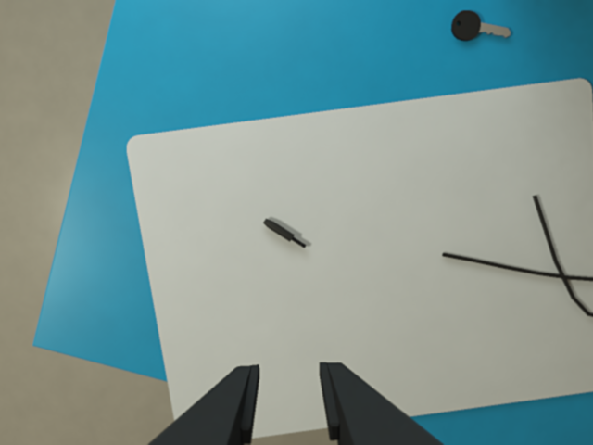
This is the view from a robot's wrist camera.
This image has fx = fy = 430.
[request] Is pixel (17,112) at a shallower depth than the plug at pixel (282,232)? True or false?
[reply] false
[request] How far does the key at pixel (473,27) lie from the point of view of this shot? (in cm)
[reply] 36.5
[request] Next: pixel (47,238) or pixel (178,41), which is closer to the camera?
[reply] pixel (178,41)
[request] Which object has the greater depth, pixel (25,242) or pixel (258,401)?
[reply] pixel (25,242)
